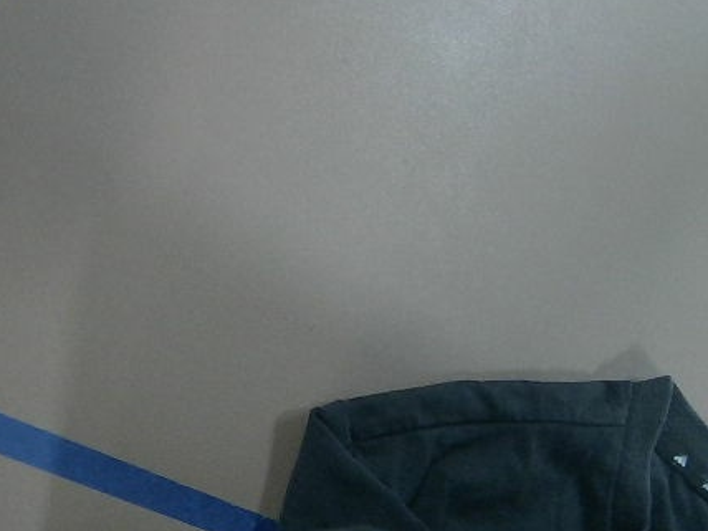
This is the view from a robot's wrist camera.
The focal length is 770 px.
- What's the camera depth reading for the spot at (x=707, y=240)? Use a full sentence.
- From the lens, the spot at (x=707, y=240) is about 33.8 cm away.
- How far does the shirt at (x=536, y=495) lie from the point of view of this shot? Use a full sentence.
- The distance from the camera to the shirt at (x=536, y=495) is 29.0 cm.
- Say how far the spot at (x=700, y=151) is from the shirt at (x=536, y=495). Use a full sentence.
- Between the spot at (x=700, y=151) and the shirt at (x=536, y=495), the distance is 16.7 cm.
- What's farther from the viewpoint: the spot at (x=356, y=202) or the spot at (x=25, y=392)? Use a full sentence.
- Out of the spot at (x=356, y=202) and the spot at (x=25, y=392), the one further from the camera is the spot at (x=356, y=202).
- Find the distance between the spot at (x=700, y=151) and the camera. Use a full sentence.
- The spot at (x=700, y=151) lies at roughly 33.8 cm from the camera.
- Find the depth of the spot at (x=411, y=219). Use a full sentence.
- The photo places the spot at (x=411, y=219) at a depth of 27.1 cm.
